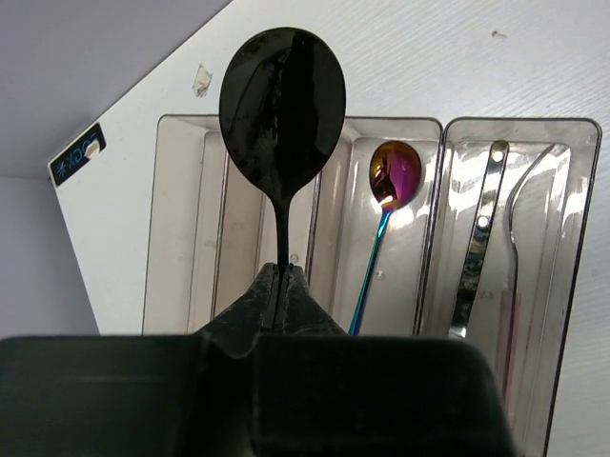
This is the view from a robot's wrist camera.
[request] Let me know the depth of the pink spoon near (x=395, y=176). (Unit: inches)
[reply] 10.9 in
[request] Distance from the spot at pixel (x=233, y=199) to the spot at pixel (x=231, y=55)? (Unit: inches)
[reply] 5.5 in
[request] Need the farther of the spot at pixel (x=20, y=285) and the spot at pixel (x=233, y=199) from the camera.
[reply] the spot at pixel (x=20, y=285)
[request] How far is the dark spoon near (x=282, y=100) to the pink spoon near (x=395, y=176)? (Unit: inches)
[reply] 7.1 in
